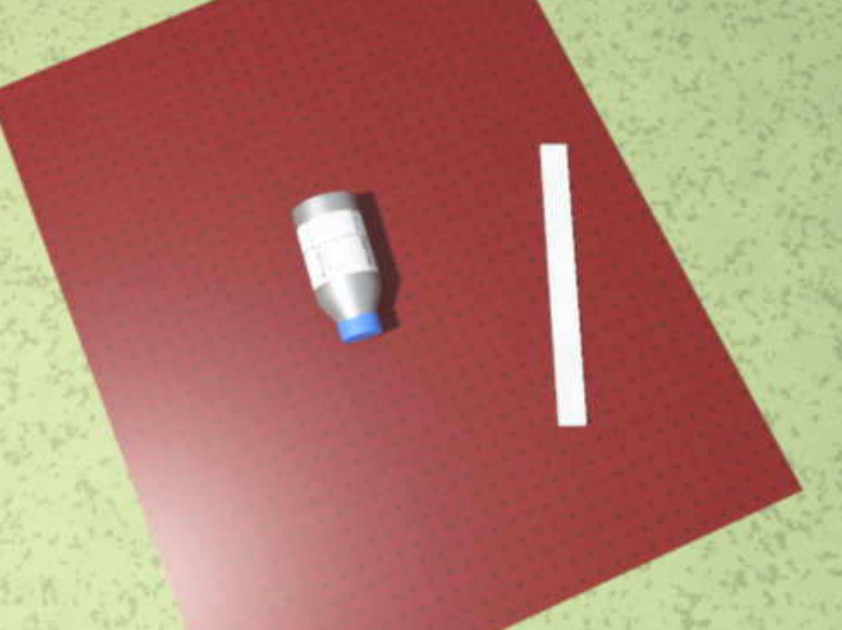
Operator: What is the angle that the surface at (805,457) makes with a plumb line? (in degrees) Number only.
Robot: 90
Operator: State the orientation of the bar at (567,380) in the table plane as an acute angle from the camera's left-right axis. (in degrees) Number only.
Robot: 88
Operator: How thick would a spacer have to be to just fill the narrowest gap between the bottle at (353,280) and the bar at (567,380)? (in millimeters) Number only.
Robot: 129
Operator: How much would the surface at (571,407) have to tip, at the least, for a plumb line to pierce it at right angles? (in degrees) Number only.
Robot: 0
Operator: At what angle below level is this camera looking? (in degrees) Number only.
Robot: 79
